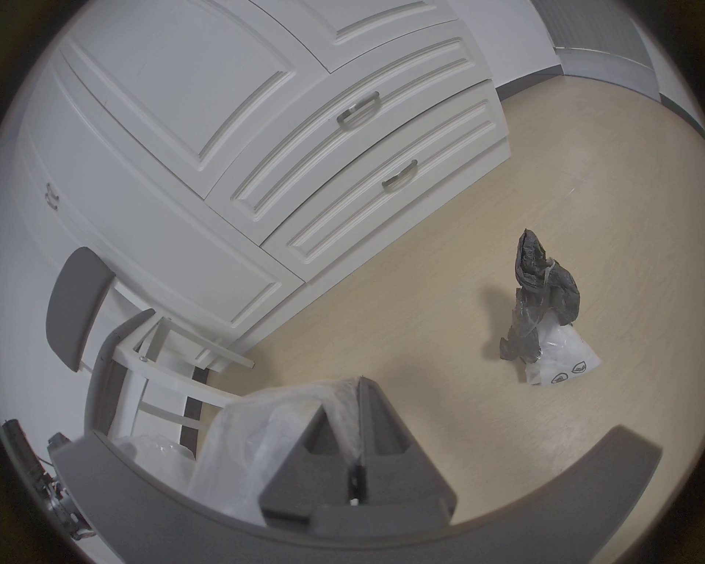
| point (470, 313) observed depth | 31.5 cm |
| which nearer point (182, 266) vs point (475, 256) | point (475, 256) |
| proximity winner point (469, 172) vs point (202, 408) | point (469, 172) |
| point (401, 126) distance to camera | 35.4 cm |
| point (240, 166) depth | 33.9 cm |
